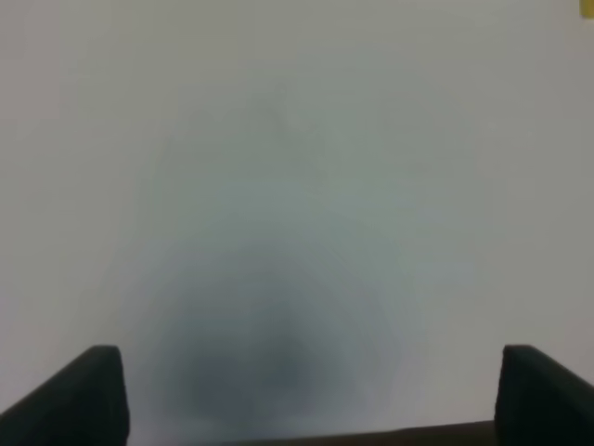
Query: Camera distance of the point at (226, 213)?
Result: 34.6 centimeters
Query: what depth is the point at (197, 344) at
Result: 32.6 centimeters
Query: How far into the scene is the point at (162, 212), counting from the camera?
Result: 34.4 centimeters
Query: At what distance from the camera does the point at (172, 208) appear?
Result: 34.5 centimeters
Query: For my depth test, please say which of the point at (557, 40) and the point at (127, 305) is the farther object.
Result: The point at (557, 40)
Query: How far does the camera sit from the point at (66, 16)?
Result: 37.2 centimeters
